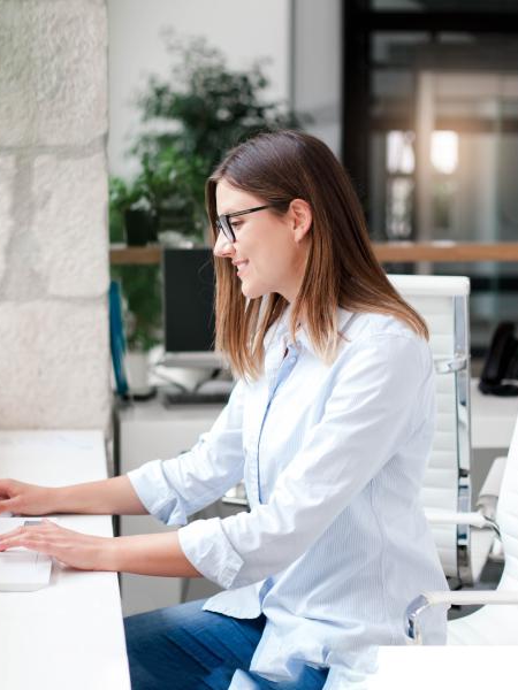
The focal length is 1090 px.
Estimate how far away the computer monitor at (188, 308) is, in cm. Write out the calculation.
Edges: (191, 247), (193, 368)
Physical size ≈ 33.1 cm
Size in the image = sqrt((193 - 191)^2 + (368 - 247)^2) = 121 px
Distance from the camera = focal length * physical size / size in the image = 1090 * 33.1 / 121 = 298.2 cm
